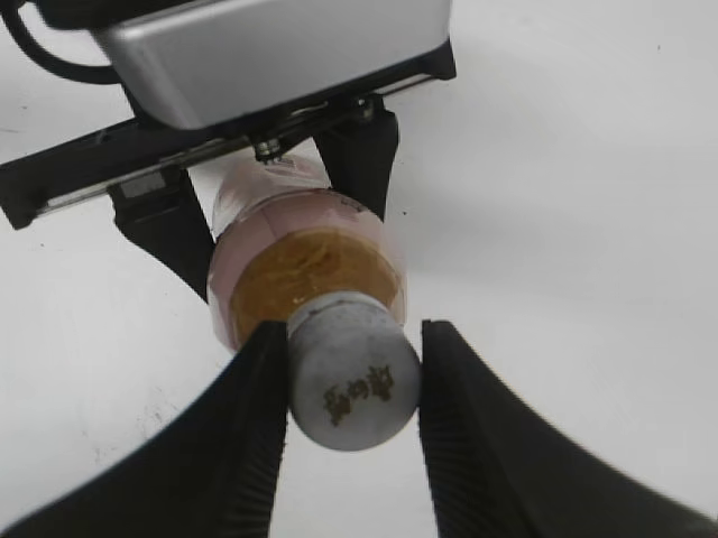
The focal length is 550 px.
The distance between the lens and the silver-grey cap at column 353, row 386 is 0.103 m.
